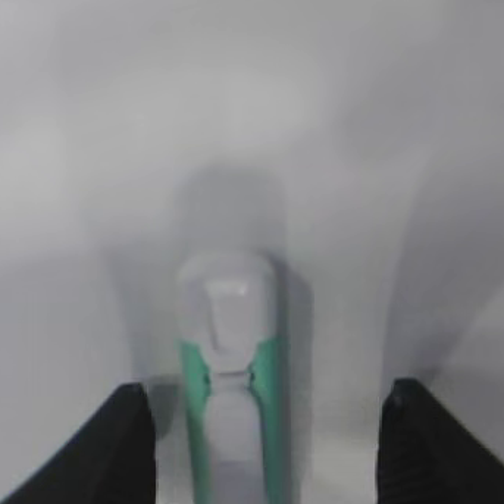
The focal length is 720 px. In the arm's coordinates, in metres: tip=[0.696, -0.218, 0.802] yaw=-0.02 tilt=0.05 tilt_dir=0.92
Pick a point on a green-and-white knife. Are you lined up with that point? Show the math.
Green-and-white knife: pixel (234, 428)
Going straight down, the gripper lands at: (263, 402)
Error right in the image ≈ -0.005 m
Error up in the image ≈ 0.001 m
Image right, in the arm's axes = (cos(yaw), sin(yaw)) = (cos(-0.02), sin(-0.02)) = (1.000, -0.020)
Image up, in the arm's axes = (-sin(yaw), cos(yaw)) = (0.020, 1.000)
Move = error right × image right + error up × image up = -0.005 × (1.000, -0.020) + 0.001 × (0.020, 1.000) = (-0.005, 0.001) m
New position = tip + move = (0.696, -0.218) + (-0.005, 0.001) = (0.691, -0.217) m
Length of the move = √((-0.005)² + 0.001²) = 0.005 m
Lined up (within 0.02 m)? 0.005 < 0.02, so yes
